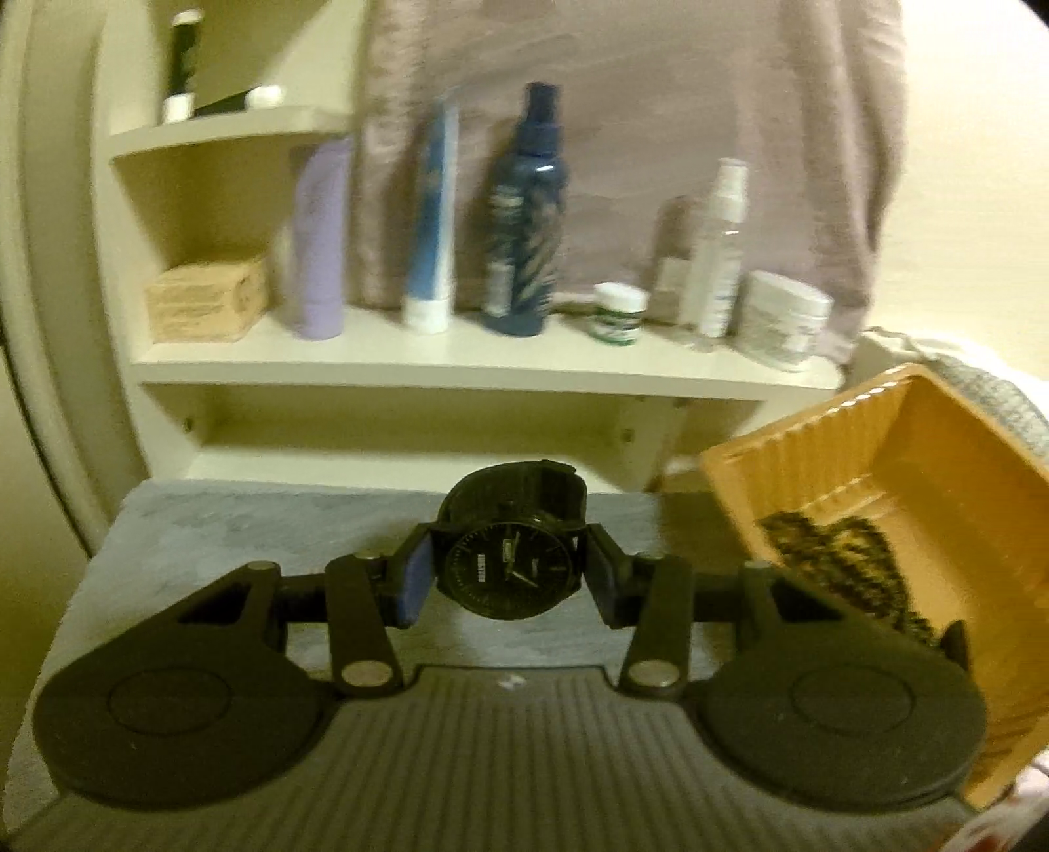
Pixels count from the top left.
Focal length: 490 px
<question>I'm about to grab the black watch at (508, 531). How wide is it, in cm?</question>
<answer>4.0</answer>
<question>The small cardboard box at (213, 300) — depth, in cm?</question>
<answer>23.2</answer>
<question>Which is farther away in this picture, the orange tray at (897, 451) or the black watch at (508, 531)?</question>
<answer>orange tray</answer>
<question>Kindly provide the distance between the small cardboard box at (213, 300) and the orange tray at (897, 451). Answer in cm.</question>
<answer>47.2</answer>
